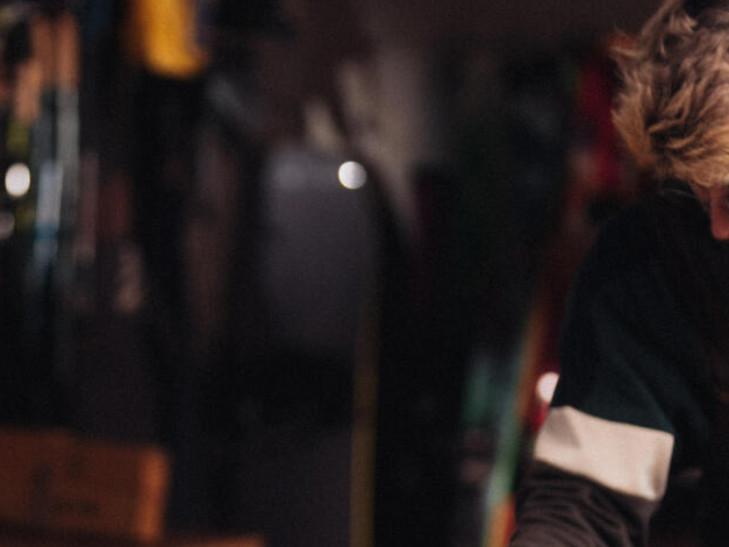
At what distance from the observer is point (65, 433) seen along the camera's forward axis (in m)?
3.53

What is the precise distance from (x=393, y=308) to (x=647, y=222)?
8.16ft

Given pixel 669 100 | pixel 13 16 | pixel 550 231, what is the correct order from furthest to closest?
pixel 550 231
pixel 13 16
pixel 669 100

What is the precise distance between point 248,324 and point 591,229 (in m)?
0.94

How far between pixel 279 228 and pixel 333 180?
0.20 metres

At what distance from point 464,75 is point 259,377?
123 centimetres

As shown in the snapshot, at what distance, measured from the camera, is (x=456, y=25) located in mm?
5147

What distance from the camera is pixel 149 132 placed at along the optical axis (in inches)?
164

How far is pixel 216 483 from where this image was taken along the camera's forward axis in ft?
14.1

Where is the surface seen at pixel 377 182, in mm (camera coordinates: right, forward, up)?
(32, 4562, 255)

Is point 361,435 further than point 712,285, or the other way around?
point 361,435

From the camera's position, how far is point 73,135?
385cm

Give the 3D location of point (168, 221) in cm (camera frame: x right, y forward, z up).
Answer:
(-51, 415, 13)

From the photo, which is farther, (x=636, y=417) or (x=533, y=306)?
(x=533, y=306)

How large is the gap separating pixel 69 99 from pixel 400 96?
146cm

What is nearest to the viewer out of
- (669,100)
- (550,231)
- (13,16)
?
(669,100)

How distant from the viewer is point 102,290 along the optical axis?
403 cm

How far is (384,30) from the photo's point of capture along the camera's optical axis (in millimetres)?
5170

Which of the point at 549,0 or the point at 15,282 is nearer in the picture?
the point at 15,282

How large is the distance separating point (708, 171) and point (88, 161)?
257 cm

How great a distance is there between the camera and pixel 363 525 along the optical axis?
167 inches

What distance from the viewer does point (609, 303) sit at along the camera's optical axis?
1834 millimetres

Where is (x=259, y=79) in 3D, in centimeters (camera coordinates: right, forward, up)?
(-31, 471, 56)
